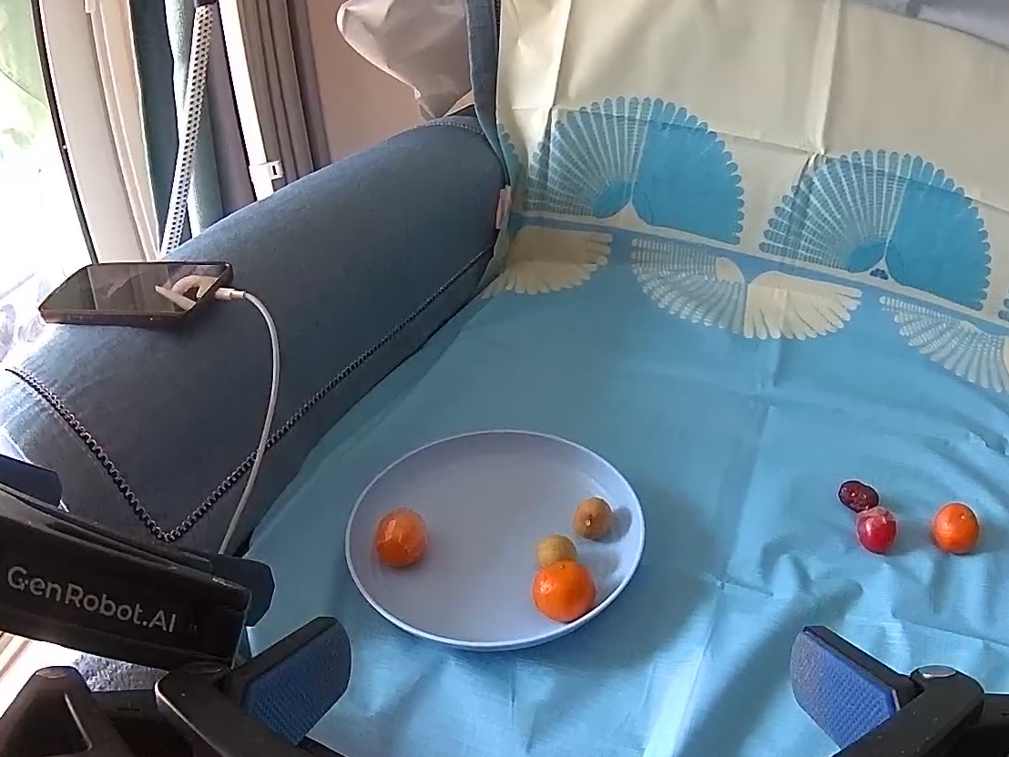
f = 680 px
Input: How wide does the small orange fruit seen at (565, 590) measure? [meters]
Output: 0.038m
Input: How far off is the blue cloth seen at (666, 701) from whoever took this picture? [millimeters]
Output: 373mm
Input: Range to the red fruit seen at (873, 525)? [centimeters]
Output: 45.5cm
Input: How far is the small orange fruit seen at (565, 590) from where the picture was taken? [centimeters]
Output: 40.6cm
